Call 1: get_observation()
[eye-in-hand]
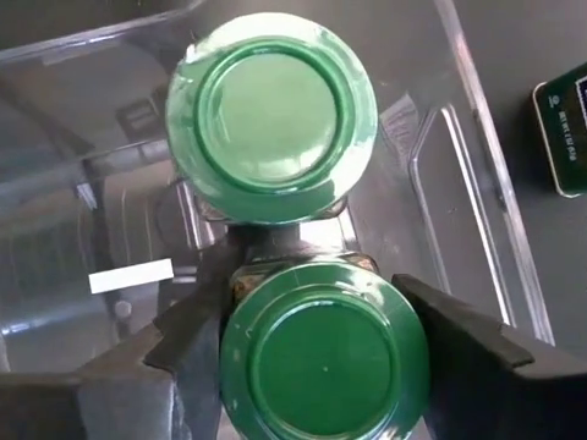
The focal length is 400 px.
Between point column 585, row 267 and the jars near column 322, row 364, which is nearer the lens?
jars near column 322, row 364

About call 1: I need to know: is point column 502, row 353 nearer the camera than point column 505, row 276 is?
yes

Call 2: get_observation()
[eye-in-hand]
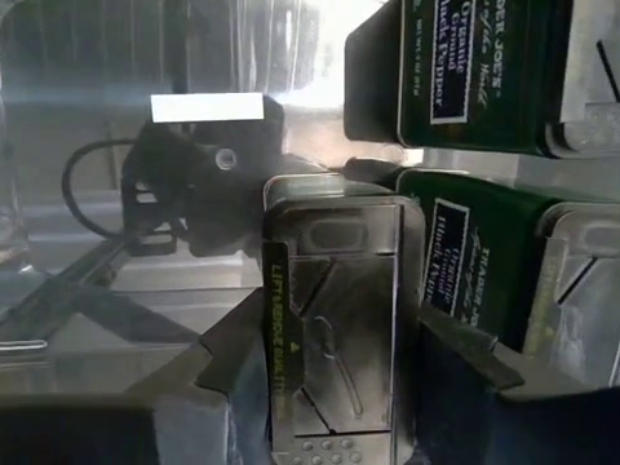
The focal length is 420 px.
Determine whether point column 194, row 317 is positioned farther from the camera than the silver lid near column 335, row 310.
yes

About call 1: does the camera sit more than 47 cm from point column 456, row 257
no

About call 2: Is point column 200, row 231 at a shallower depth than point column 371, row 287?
no

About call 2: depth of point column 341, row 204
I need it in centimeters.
7.9

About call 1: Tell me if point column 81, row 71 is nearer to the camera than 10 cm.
no

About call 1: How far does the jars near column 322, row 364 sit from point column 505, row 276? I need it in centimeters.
17.7

